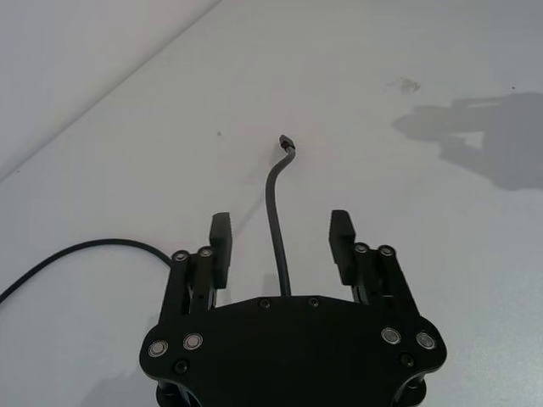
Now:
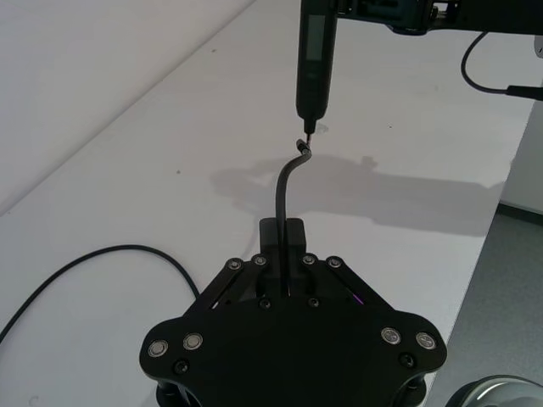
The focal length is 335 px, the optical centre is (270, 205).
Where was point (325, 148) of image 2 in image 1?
[409, 104]
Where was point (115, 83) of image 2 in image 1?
[146, 17]
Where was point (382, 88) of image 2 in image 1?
[486, 28]
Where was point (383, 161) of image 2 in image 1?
[490, 124]
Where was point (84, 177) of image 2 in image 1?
[108, 130]
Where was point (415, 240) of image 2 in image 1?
[542, 235]
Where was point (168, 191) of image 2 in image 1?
[206, 150]
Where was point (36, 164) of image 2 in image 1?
[52, 111]
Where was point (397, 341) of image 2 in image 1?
on the gripper
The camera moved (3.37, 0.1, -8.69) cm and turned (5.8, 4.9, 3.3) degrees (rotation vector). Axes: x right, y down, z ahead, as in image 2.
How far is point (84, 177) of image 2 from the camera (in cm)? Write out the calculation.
In image 1: (108, 130)
Lens distortion: small
With the camera's turn undone = (108, 130) rotated by (-5.8, -4.9, -3.3) degrees = (71, 173)
Disparity in x = 71 - 84 = -13 px
Pixels from centre = 71 - 270 = -199 px
Depth = (focal length · move right - pixels from centre · move ahead) / disparity = (335 · 3.37 - (-199) · (-8.69)) / (-13) = (1128.95 - 1729.31) / (-13) = -600.36 / (-13) = 46.2 cm
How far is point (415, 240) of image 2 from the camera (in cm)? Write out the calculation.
In image 1: (542, 235)
Lens distortion: small
With the camera's turn undone = (542, 235) rotated by (-5.8, -4.9, -3.3) degrees = (502, 252)
Disparity in x = 502 - 415 = 87 px
Pixels from centre = 502 - 270 = 232 px
Depth = (focal length · move right - pixels from centre · move ahead) / disparity = (335 · 3.37 - 232 · (-8.69)) / 87 = (1128.95 - (-2016.08)) / 87 = 3145.03 / 87 = 36.1 cm
